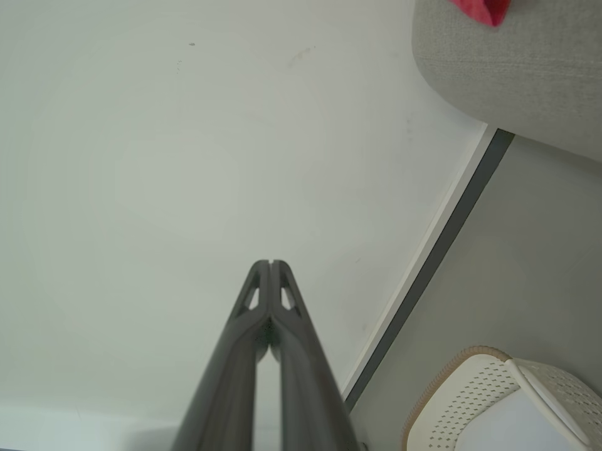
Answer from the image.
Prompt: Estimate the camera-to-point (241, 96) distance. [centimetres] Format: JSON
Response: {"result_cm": 51.0}

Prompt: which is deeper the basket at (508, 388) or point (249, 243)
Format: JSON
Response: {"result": "point (249, 243)"}

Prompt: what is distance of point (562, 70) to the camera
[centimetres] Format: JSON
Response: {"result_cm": 20.6}

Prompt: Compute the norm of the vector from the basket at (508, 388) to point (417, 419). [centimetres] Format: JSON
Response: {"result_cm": 15.1}

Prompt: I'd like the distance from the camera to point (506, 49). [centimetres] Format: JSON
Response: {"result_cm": 24.3}

